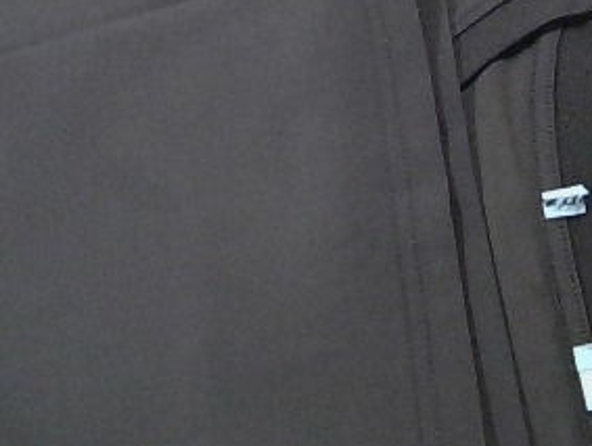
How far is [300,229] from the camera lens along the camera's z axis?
1.119ft

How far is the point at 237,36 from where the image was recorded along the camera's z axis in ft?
1.231

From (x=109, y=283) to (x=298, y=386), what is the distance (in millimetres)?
89

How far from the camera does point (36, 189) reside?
399mm

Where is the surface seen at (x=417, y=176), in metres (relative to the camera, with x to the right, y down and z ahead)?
(0.041, -0.016, 0.326)

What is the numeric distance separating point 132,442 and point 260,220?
0.291 feet

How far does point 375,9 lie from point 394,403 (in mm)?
141

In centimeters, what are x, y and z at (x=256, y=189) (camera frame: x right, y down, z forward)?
(-1.4, -1.2, 35.3)

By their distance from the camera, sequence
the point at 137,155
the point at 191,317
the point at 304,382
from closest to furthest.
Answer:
the point at 304,382 < the point at 191,317 < the point at 137,155

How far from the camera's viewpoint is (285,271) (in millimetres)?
340

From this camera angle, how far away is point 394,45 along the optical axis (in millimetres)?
343

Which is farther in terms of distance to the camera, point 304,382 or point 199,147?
point 199,147

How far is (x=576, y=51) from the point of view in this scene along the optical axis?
312 mm

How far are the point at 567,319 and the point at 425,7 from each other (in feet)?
0.404

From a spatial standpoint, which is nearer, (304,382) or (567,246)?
(567,246)

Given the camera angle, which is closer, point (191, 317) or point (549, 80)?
point (549, 80)

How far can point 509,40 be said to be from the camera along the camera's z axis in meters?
0.323

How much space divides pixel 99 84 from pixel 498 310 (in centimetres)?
19.2

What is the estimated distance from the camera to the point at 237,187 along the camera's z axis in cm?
35.7

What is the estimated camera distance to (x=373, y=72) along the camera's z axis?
344 millimetres

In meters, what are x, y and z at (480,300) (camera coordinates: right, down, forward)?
(0.059, 0.025, 0.307)

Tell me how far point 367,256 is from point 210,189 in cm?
7.0

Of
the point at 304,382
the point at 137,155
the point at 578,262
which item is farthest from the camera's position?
the point at 137,155
